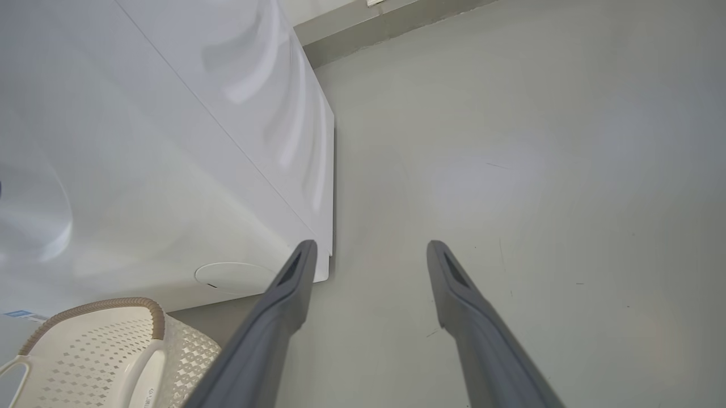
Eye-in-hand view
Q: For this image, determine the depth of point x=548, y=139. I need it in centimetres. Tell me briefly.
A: Point x=548, y=139 lies at roughly 38.9 centimetres from the camera.
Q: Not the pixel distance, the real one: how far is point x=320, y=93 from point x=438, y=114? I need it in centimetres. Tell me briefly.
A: The vector from point x=320, y=93 to point x=438, y=114 has a length of 22.7 centimetres.
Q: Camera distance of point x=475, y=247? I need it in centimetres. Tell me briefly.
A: In this image, the depth of point x=475, y=247 is roughly 34.3 centimetres.
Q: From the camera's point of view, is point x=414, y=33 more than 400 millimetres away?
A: Yes.
